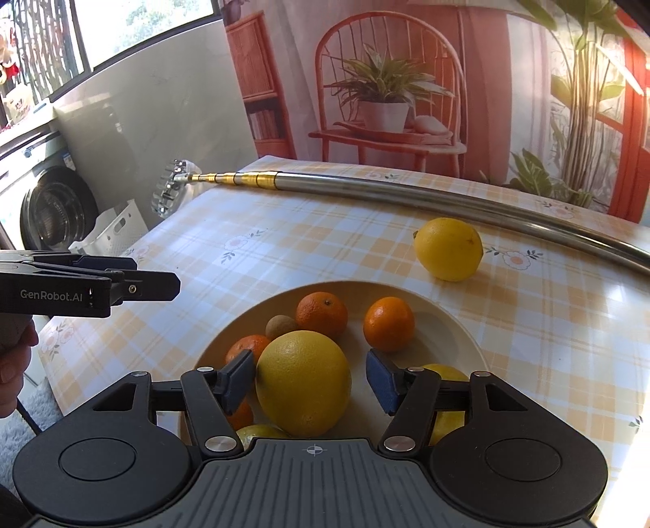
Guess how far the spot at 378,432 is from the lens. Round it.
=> Approximately 0.16 m.
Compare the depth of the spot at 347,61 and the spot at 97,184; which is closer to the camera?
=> Pretty sure it's the spot at 347,61.
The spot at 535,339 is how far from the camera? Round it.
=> Maybe 0.19 m.
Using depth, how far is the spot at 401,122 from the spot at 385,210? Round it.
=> My estimate is 0.47 m.
